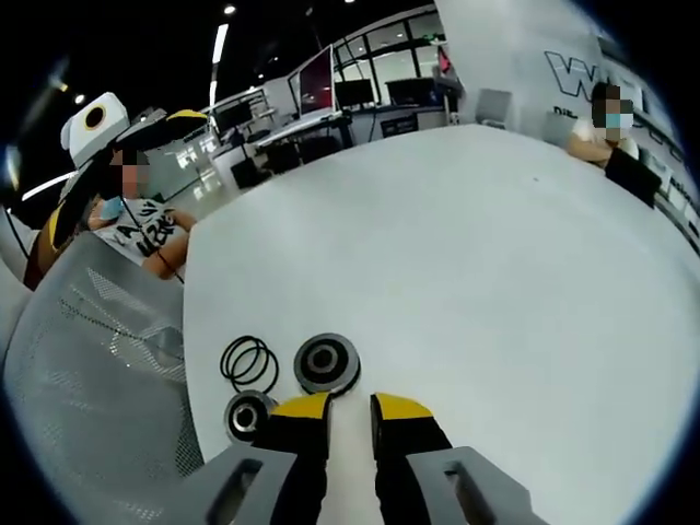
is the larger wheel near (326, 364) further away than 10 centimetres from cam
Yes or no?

yes

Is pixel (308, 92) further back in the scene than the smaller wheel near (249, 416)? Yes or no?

yes

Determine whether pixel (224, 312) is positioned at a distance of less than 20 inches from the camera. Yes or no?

yes

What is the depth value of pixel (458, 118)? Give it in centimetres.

around 175.0 centimetres

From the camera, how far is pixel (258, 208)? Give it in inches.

around 16.0 inches

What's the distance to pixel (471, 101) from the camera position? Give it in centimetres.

around 152.5 centimetres

